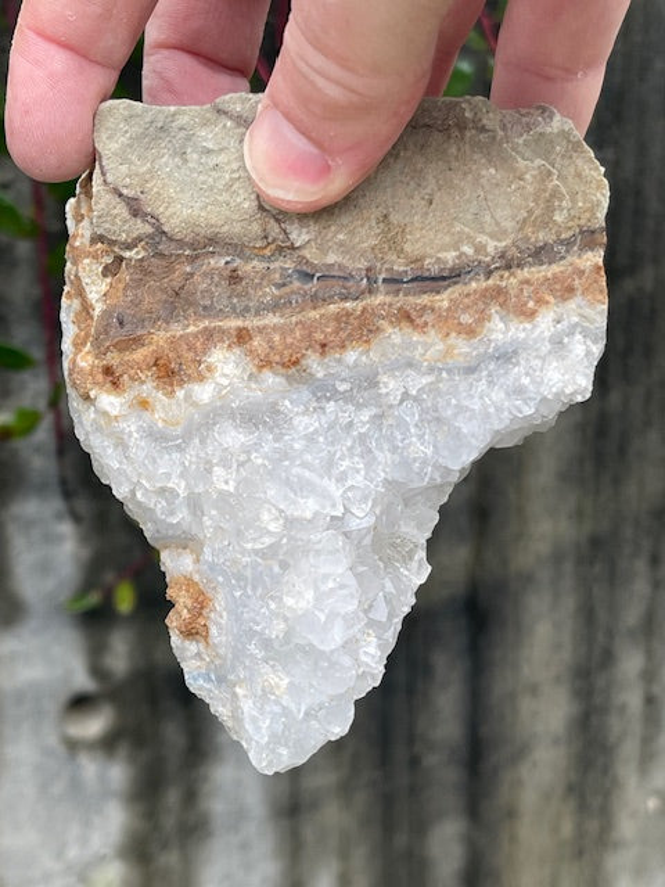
Please tell me the depth of the quartz crystal specimen at 317,379 as seen from the camera. [centimeters] Digits only.
25.1

Does the point at 403,348 or the point at 201,28 sit farther from the camera?
point at 201,28

If I'm looking through this camera, how far away is the point at 125,458? [centimeters] Digits only.
25.4

What distance is the point at 435,316 from the camera at? [centimeters] Digits only.
25.3

